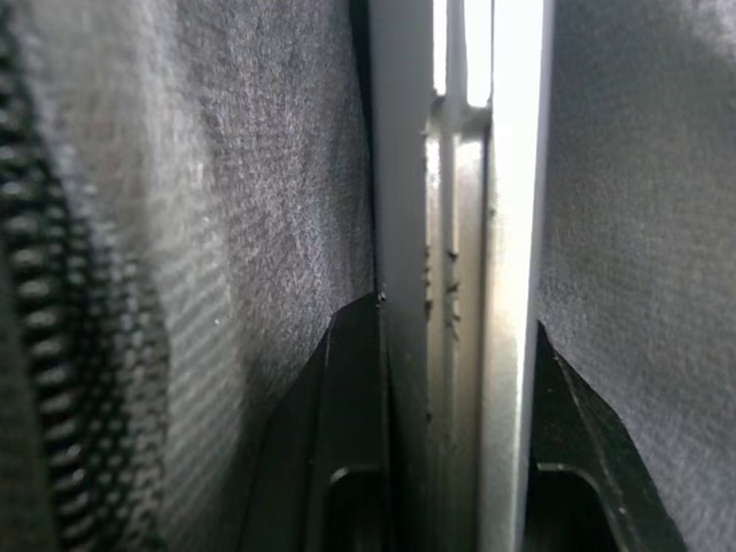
The surface at <372, 331> has a depth from the camera of 7.4 cm.
In terms of distance to the camera, between the surface at <641, 327> and the surface at <569, 453> the larger belongs to the surface at <641, 327>.
The distance from the camera to the laptop seen at <464, 251> is 5.6 cm.
The distance between the lens and the surface at <725, 445> is 7.7 cm.
Measured from the camera, the farther of the surface at <567, 330> and the surface at <418, 227> is the surface at <567, 330>.
The direct distance between the surface at <725, 445> and the laptop seen at <464, 251> works out to 5.6 cm.
The surface at <191, 420> appears at a camera distance of 6.6 cm.
